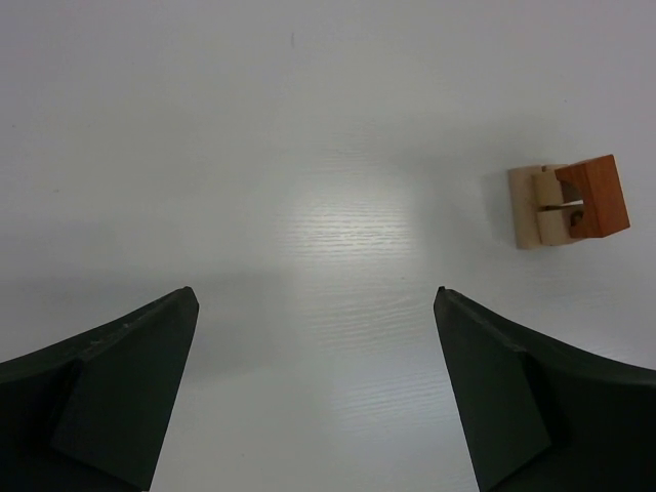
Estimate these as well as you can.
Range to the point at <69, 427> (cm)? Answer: Seen from the camera, the point at <69, 427> lies at a depth of 7.7 cm.
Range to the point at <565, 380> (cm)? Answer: Seen from the camera, the point at <565, 380> lies at a depth of 6.6 cm.
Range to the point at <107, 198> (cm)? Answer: Seen from the camera, the point at <107, 198> lies at a depth of 29.3 cm.
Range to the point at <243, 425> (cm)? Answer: Seen from the camera, the point at <243, 425> lies at a depth of 31.7 cm.
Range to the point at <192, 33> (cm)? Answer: Seen from the camera, the point at <192, 33> lies at a depth of 30.5 cm.
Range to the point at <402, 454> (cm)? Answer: Seen from the camera, the point at <402, 454> lies at a depth of 34.8 cm.
